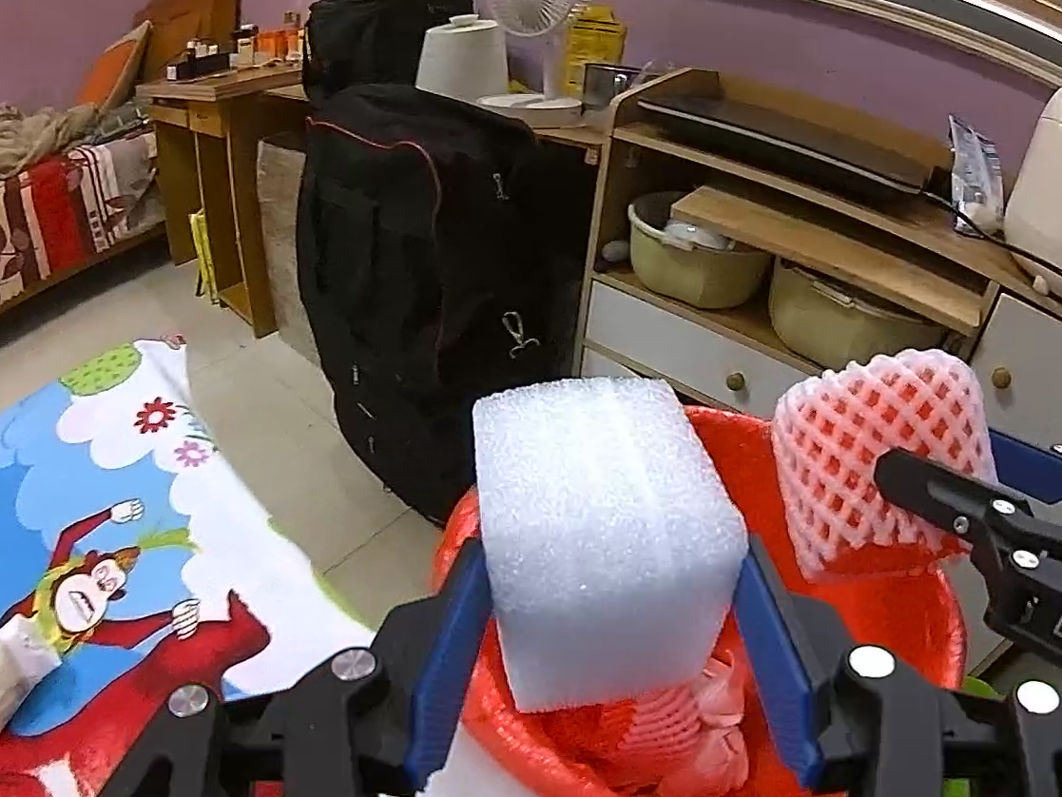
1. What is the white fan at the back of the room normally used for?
It is used to blow air around and keep people cool.
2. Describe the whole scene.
A gripper holds a white foam block over a red container in a room with purple walls and a tiled floor. Behind it are a large black bag and wooden furniture with shelves and white drawers. A colourful surface with a cartoon monkey is on the left, and a bed is further back.
3. Looking at this picture, how long is the white foam block at x=607, y=541? (Unit: centimetres) Leave out the unit.
7.8
4. What's the minimum gripper opening that fits around the white foam block at x=607, y=541? (Unit: centimetres) Leave out the unit.
5.1
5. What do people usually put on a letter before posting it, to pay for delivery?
A postage stamp
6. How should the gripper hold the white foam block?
Grip it gently from both sides, because foam can dent or tear if squeezed too hard.
